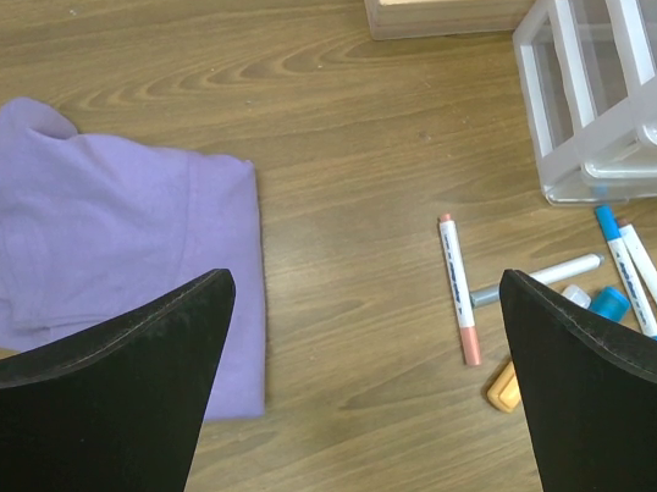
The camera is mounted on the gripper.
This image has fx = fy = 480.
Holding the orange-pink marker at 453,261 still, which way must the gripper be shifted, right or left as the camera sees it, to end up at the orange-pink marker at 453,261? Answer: right
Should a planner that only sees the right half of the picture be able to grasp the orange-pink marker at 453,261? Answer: yes
